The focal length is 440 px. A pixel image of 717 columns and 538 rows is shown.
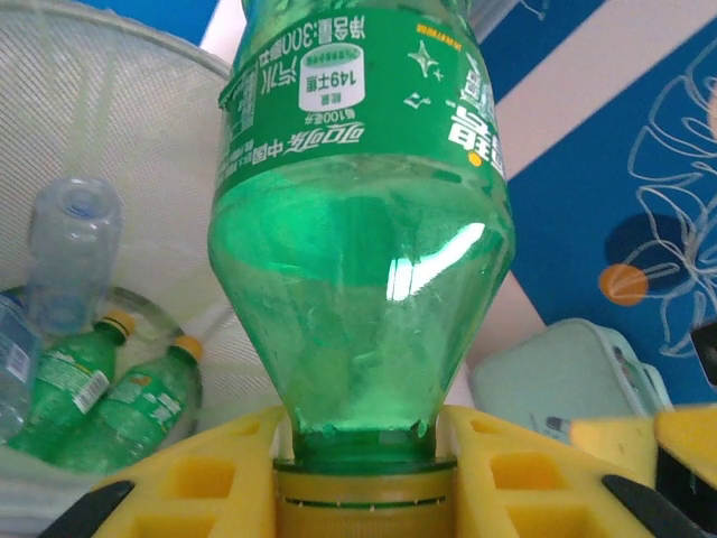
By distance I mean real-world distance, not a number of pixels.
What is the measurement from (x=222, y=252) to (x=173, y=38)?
0.252 m

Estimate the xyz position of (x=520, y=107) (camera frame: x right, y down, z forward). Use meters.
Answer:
(0.254, -0.254, 0.689)

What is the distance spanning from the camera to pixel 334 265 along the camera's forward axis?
70mm

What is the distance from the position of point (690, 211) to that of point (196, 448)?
684 mm

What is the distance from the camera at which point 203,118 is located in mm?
303

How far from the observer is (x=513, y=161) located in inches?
27.96

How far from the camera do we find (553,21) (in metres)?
0.637

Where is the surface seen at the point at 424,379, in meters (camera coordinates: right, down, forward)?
(0.011, 0.019, 0.075)

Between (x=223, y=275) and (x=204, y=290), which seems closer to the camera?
(x=223, y=275)

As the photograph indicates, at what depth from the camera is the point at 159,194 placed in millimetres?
344

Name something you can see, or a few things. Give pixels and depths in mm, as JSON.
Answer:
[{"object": "bin", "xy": [123, 123], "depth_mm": 294}, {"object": "bottle", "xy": [359, 224], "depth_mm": 69}]

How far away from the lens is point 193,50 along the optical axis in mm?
275

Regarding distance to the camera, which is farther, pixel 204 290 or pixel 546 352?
pixel 546 352

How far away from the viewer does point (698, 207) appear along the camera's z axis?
562mm

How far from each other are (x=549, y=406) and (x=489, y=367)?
0.112 metres

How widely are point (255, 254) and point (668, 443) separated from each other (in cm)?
21.1

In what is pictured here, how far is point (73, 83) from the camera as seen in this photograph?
25.7cm
